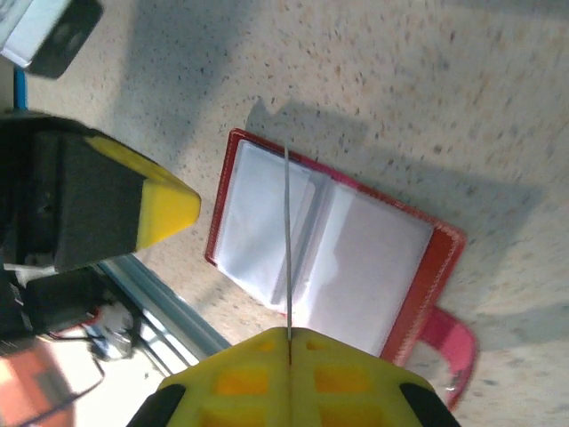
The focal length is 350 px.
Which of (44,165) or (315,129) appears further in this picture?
(315,129)

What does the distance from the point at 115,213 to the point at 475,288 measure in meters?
0.167

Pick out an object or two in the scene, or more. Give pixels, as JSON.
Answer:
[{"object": "thin stiff credit card", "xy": [287, 231]}]

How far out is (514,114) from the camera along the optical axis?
0.140 metres

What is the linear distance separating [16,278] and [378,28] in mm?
401

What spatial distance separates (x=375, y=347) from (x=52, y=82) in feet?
1.564

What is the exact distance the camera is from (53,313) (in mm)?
361

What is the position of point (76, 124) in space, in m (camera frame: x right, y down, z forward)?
(-0.106, -0.047, 0.175)

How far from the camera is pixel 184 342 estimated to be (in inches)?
12.58

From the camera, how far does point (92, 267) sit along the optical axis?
0.406m

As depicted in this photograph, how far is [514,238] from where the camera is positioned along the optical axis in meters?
0.146

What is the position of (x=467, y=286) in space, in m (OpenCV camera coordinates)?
(0.084, 0.032, 0.160)

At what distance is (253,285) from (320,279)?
0.051m

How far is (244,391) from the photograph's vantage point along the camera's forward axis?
0.236ft

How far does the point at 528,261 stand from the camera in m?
0.144

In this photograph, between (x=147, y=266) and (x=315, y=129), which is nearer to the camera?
(x=315, y=129)

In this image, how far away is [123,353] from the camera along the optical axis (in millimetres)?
395

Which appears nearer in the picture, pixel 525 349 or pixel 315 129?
pixel 525 349
